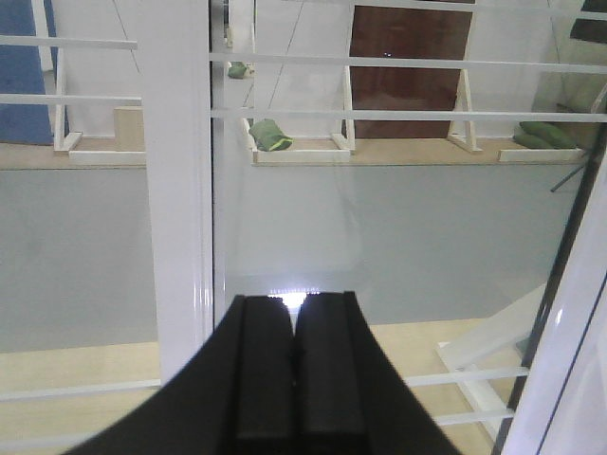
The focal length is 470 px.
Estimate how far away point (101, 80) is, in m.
0.52
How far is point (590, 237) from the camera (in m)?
0.72
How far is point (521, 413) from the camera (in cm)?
91.1
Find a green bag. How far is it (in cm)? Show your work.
Position in the image: (268, 136)
Edges: (259, 148), (279, 128)
Apparent size = sqrt((279 - 259)^2 + (148 - 128)^2) = 28 px
True size: about 3.5 cm
Depth = focal length * true size / apparent size = 470 * 3.5 / 28 = 58.8 cm
